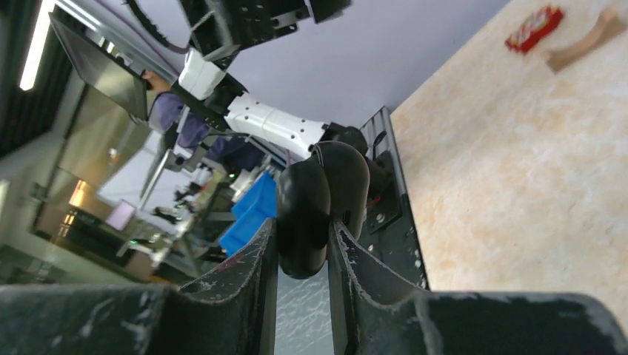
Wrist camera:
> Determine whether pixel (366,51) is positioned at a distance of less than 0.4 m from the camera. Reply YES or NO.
NO
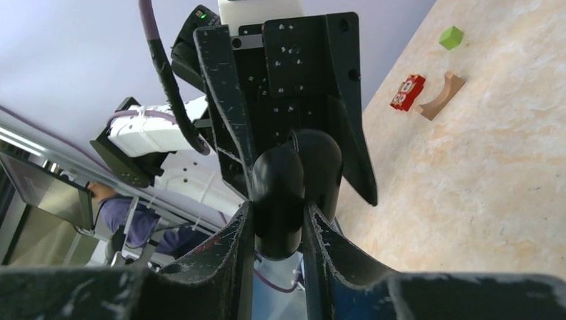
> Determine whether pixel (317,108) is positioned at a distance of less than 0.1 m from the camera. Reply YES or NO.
NO
